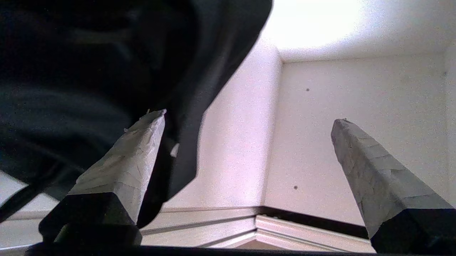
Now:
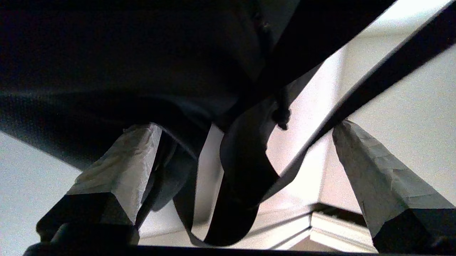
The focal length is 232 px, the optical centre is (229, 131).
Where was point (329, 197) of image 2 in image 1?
[272, 200]
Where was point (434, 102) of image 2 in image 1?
[349, 118]
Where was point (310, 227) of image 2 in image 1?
[256, 229]
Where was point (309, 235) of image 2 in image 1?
[255, 237]
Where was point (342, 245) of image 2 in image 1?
[284, 243]
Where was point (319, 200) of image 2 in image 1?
[262, 204]
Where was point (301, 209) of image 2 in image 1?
[243, 211]
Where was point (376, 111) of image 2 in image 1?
[308, 125]
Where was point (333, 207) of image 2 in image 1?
[278, 209]
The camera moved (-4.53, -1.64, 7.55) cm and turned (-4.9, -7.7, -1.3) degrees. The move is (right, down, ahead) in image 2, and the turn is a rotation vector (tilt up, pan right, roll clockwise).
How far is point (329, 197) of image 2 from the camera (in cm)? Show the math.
Match in image 1: (272, 200)
Lens distortion: small
With the camera's turn undone = (272, 200) rotated by (4.9, 7.7, 1.3) degrees = (303, 182)
Disparity in x = 303 - 329 = -26 px
Pixels from centre = 303 - 229 = 74 px
Depth = (focal length · move right - pixels from centre · move ahead) / disparity = (232 · (-4.53) - 74 · 7.55) / (-26) = (-1050.96 - 558.7) / (-26) = -1609.66 / (-26) = 61.9 cm
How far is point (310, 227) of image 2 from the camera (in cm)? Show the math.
Match in image 1: (256, 229)
Lens distortion: small
With the camera's turn undone = (256, 229) rotated by (4.9, 7.7, 1.3) degrees = (285, 209)
Disparity in x = 285 - 310 = -25 px
Pixels from centre = 285 - 229 = 56 px
Depth = (focal length · move right - pixels from centre · move ahead) / disparity = (232 · (-4.53) - 56 · 7.55) / (-25) = (-1050.96 - 422.8) / (-25) = -1473.76 / (-25) = 59.0 cm
